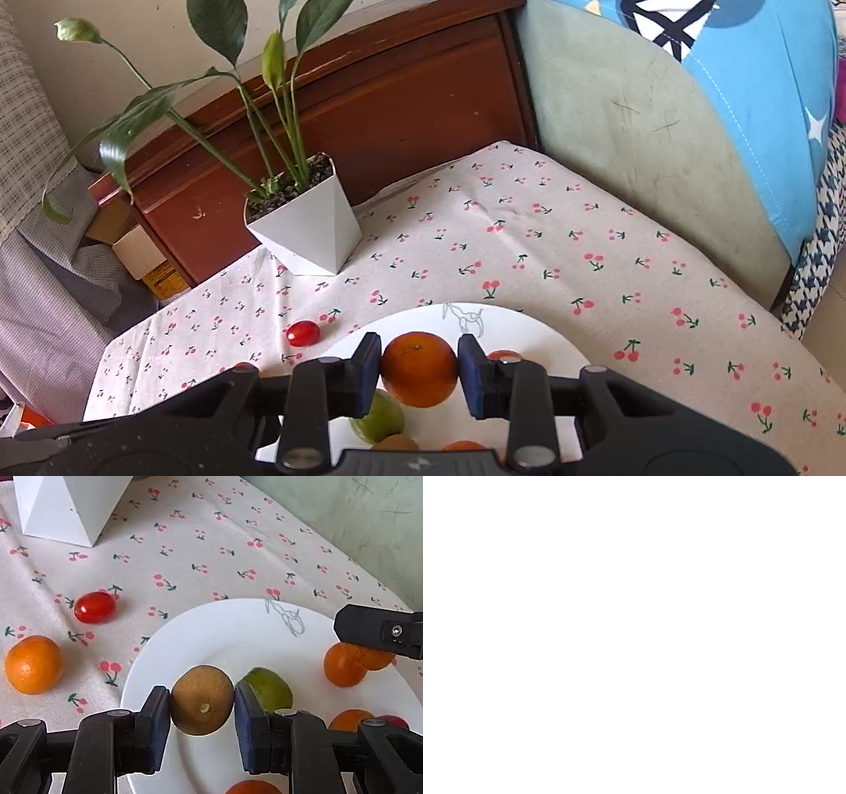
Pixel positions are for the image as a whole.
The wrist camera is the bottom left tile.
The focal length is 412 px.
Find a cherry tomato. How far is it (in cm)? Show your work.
Location: (95, 606)
Opposite edges: (73, 611), (117, 604)
Size in pixels = √((117 - 73)² + (611 - 604)²) = 45 px
Physical size ≈ 2.8 cm
Depth = focal length · physical size / size in pixels = 412 · 2.8 / 45 = 25.6 cm
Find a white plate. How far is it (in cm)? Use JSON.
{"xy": [205, 635], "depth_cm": 25.2}
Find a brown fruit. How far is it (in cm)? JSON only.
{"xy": [202, 698], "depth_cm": 14.0}
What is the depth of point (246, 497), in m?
0.440
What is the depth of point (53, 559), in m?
0.282
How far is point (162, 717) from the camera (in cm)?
12.3
